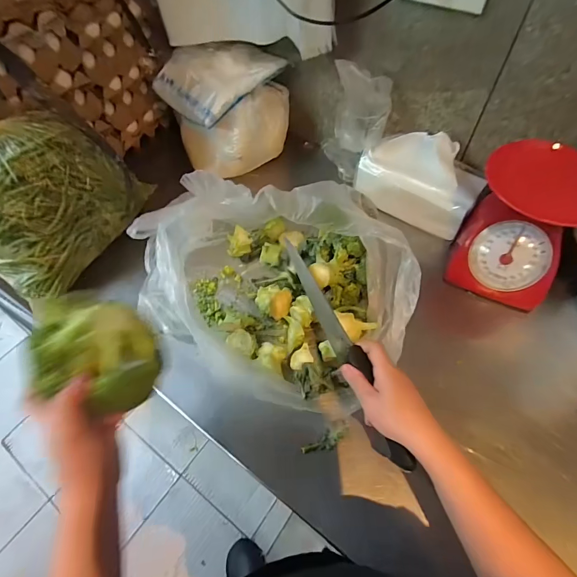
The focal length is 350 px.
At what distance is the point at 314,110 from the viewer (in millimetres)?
735

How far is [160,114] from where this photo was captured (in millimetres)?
805

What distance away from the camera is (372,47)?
1.911 ft

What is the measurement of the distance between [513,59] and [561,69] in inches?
2.36

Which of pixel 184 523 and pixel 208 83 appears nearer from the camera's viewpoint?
pixel 208 83

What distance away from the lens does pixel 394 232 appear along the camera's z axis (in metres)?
0.468

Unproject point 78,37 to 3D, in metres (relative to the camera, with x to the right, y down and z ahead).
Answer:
(-0.360, -0.428, 0.606)

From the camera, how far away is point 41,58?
0.582 metres

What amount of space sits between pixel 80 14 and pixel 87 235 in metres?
0.376

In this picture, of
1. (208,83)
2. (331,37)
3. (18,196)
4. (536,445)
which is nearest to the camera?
(536,445)

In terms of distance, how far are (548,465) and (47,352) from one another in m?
0.562

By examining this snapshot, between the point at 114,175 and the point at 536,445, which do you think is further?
the point at 114,175

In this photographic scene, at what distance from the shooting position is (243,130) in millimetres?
665

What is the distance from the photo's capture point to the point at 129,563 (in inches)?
41.43

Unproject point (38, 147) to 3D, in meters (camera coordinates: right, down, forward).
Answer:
(-0.360, -0.203, 0.511)

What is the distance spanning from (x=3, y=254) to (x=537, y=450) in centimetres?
77.0

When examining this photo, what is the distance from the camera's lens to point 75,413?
0.954 feet

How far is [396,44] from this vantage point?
560mm

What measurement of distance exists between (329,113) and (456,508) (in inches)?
27.01

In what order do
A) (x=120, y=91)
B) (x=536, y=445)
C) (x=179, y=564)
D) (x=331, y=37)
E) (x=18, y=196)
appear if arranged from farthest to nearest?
1. (x=179, y=564)
2. (x=120, y=91)
3. (x=331, y=37)
4. (x=18, y=196)
5. (x=536, y=445)

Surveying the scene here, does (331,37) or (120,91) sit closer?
(331,37)

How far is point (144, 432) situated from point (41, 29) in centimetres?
115.6

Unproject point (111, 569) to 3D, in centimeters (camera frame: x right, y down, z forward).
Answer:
(-14.6, 23.1, 29.2)
